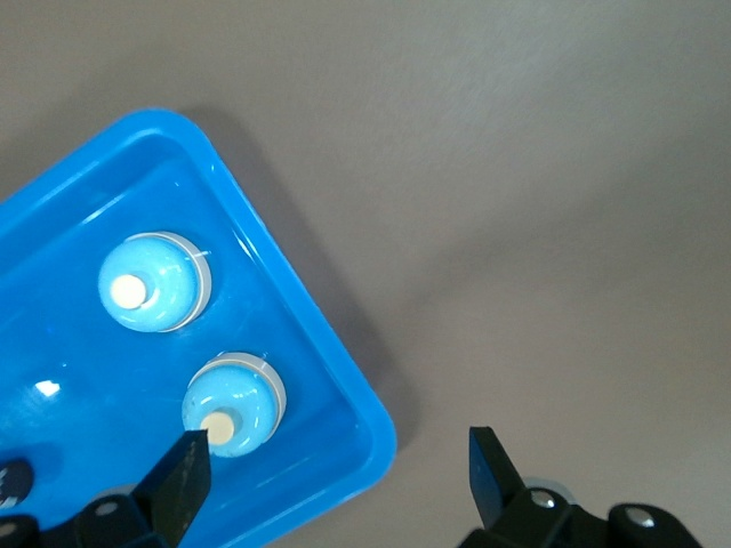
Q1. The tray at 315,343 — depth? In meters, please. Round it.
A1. about 0.26 meters

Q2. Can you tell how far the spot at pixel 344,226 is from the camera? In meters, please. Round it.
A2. about 0.28 meters

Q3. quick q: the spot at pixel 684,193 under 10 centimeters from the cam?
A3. no

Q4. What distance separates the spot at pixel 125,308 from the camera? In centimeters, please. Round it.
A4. about 26 centimeters

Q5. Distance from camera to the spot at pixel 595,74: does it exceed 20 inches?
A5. no

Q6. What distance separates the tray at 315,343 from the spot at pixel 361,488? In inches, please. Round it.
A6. about 4 inches

